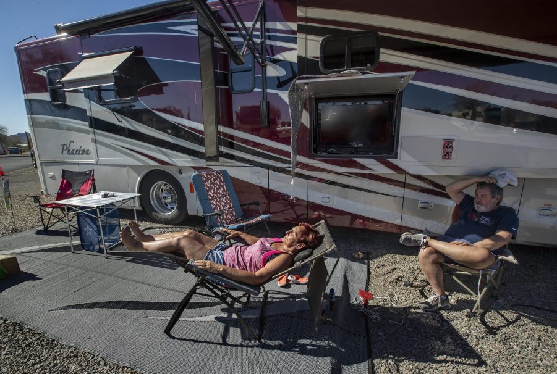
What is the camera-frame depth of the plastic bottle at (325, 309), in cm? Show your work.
Edges: (326, 294), (324, 320)
Actual span across the line of sight ≈ 22.3 cm
Span in pixels = √((326 − 324)² + (320 − 294)²) = 26 px
Focal length ≈ 260 px
Depth = focal length × actual span / span in pixels = 260 × 22.3 / 26 = 223.0 cm
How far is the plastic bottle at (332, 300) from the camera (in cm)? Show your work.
Edges: (331, 288), (332, 310)
Actual span across the line of sight ≈ 18.6 cm
Span in pixels = √((332 − 331)² + (310 − 288)²) = 22 px
Depth = focal length × actual span / span in pixels = 260 × 18.6 / 22 = 219.8 cm
